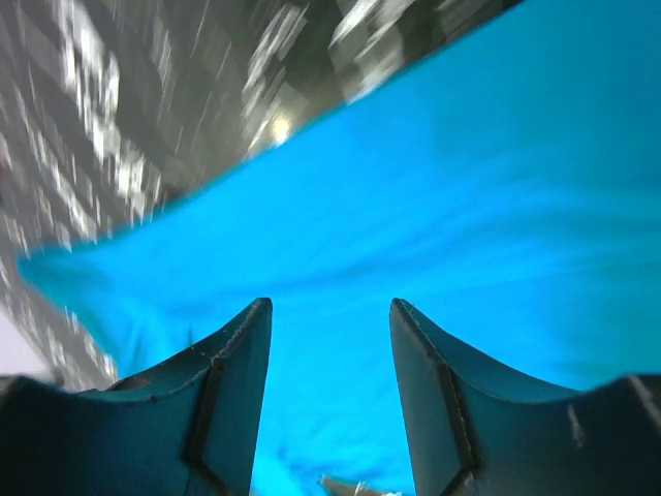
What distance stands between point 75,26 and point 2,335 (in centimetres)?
68.2

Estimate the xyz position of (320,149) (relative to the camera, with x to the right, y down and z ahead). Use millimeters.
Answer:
(-7, -55, 217)

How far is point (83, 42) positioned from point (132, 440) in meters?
0.290

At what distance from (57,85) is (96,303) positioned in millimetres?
273

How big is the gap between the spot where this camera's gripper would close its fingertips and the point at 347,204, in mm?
92

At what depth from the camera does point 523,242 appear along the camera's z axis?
0.626ft

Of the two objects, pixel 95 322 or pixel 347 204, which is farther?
pixel 95 322

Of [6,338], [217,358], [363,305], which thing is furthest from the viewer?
[6,338]

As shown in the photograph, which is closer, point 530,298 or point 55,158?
point 530,298

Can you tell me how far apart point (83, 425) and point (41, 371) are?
92.1 cm

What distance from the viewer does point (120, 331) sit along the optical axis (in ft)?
1.604

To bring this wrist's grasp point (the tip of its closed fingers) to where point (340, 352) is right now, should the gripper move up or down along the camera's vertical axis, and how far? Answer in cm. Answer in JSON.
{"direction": "down", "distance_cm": 5.7}

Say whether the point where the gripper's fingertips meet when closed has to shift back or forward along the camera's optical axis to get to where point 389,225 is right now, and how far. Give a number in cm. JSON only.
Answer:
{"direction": "forward", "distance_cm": 7.3}

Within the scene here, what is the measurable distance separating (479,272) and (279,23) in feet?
0.518

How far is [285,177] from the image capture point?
238 mm

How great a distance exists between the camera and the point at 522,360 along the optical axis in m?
0.230

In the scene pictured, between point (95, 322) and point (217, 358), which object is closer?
point (217, 358)

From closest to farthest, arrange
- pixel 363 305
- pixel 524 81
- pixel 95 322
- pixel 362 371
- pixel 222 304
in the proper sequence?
pixel 524 81 < pixel 363 305 < pixel 362 371 < pixel 222 304 < pixel 95 322

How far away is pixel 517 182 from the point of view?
0.582 feet

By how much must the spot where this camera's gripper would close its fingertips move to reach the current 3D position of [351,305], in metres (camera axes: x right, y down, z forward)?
(0.013, 0.016, 0.122)

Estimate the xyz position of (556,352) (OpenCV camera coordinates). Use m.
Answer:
(0.119, 0.054, 0.216)

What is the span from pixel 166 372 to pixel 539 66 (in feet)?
0.532

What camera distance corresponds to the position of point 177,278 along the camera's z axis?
357 millimetres

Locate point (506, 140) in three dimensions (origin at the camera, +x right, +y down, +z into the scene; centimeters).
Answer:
(7.3, -4.8, 17.0)

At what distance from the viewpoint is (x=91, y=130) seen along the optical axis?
0.988 ft

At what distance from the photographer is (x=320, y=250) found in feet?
0.843

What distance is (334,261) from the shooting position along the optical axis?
25.7 cm
